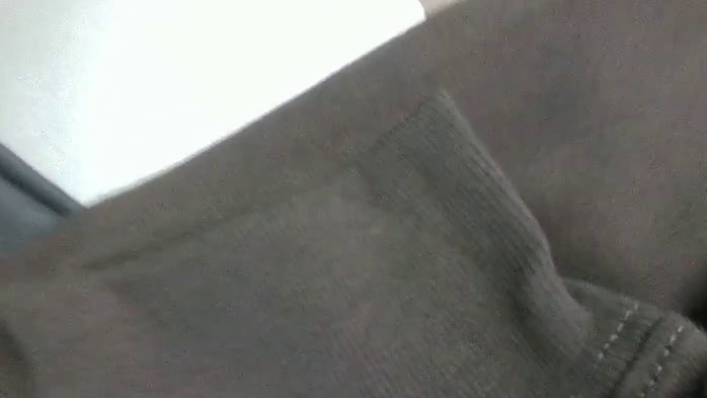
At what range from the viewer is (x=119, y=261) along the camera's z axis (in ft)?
0.488

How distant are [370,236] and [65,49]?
64 millimetres

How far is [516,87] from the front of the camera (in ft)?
0.505

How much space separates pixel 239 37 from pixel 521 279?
65 millimetres

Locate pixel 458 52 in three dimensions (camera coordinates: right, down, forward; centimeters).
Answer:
(1.8, -2.5, 15.5)

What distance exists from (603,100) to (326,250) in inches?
2.07

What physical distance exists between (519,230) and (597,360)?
0.023m

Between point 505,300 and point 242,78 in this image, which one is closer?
point 505,300

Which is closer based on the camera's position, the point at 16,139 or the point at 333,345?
the point at 333,345

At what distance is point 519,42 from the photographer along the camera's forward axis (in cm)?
15.6

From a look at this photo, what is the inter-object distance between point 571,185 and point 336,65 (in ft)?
0.148

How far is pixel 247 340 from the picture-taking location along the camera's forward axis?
14.2 cm

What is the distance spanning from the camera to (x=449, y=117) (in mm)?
149

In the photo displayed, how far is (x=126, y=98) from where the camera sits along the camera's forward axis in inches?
6.35

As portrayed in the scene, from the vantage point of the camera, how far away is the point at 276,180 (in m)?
0.151

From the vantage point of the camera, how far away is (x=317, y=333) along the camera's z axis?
14.1cm

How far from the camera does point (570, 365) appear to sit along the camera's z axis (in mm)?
131

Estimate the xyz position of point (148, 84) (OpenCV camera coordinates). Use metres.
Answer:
(-0.036, -0.020, 0.161)

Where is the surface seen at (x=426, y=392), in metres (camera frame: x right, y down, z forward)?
(0.011, 0.029, 0.135)

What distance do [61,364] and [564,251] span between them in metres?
0.082
